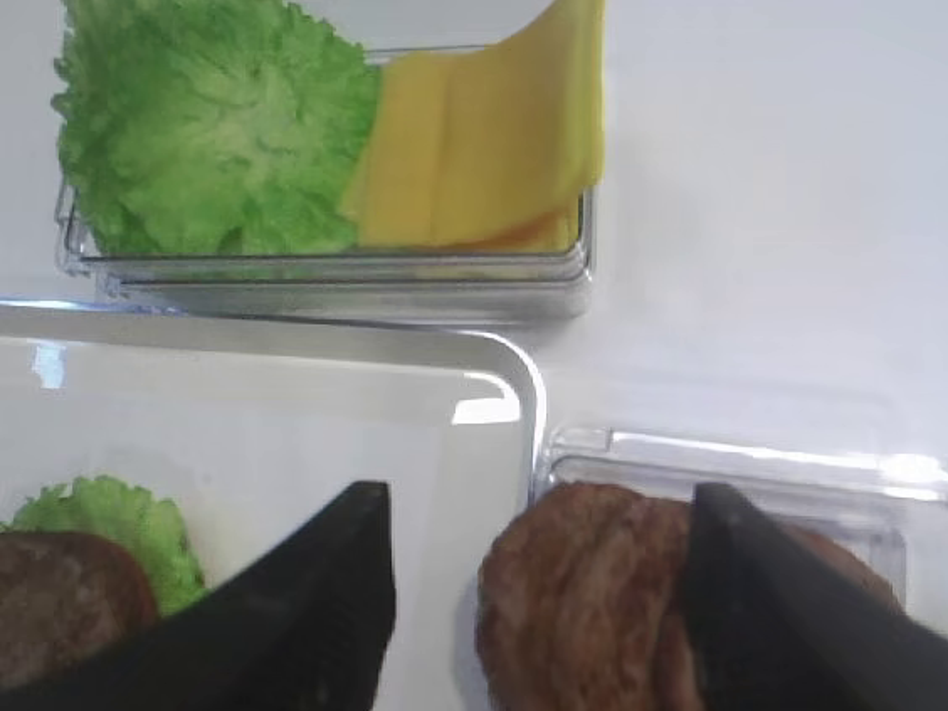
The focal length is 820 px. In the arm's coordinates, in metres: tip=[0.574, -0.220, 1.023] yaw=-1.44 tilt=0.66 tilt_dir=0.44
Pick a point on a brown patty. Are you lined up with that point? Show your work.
Brown patty: pixel (76, 594)
Where the gripper would land, going straight down: (640, 592)
Error right in the picture: about -0.198 m
Error up in the picture: about -0.002 m
Picture right, in the arm's axes = (cos(yaw), sin(yaw)) = (cos(-1.44), sin(-1.44)) = (0.130, -0.991)
Picture up, in the arm's axes = (-sin(yaw), cos(yaw)) = (0.991, 0.130)
Move = error right * picture right + error up * picture up = -0.198 * (0.130, -0.991) + (-0.002) * (0.991, 0.130) = (-0.028, 0.196) m
New position = tip + move = (0.574, -0.220) + (-0.028, 0.196) = (0.546, -0.024) m
Length of the move = sqrt((-0.028)^2 + 0.196^2) = 0.198 m
Lined up (within 0.02 m)? 0.198 >= 0.02, so no
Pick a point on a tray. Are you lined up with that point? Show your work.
Tray: pixel (244, 417)
Where the gripper would land, going straight down: (640, 592)
Error right in the picture: about -0.170 m
Error up in the picture: about 0.070 m
Picture right, in the arm's axes = (cos(yaw), sin(yaw)) = (cos(-1.44), sin(-1.44)) = (0.130, -0.991)
Picture up, in the arm's axes = (-sin(yaw), cos(yaw)) = (0.991, 0.130)
Move = error right * picture right + error up * picture up = -0.170 * (0.130, -0.991) + 0.070 * (0.991, 0.130) = (0.047, 0.178) m
New position = tip + move = (0.574, -0.220) + (0.047, 0.178) = (0.621, -0.042) m
Length of the move = sqrt(0.047^2 + 0.178^2) = 0.184 m
Lined up (within 0.02 m)? 0.184 >= 0.02, so no
